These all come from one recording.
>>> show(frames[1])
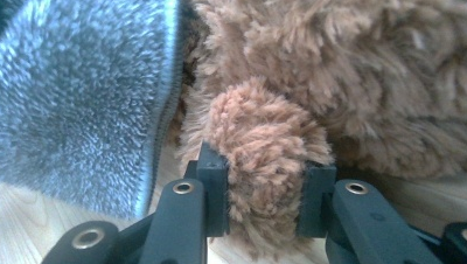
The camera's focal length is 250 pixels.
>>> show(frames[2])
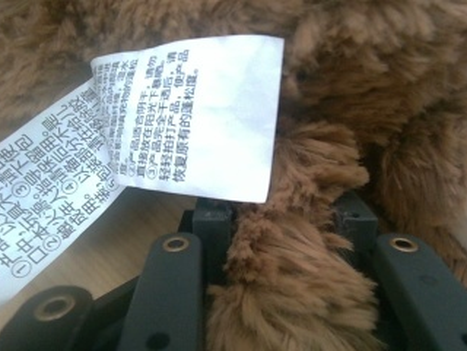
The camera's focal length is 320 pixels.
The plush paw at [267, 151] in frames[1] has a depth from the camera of 7.5 cm.
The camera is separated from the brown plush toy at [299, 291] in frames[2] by 6.6 cm.
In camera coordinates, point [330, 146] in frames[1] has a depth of 7.9 cm.
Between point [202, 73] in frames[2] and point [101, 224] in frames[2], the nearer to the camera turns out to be point [202, 73] in frames[2].
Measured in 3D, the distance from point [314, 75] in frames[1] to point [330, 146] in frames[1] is 2.3 cm.
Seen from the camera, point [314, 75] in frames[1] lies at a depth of 7.2 cm.
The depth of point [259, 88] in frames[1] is 8.1 cm.
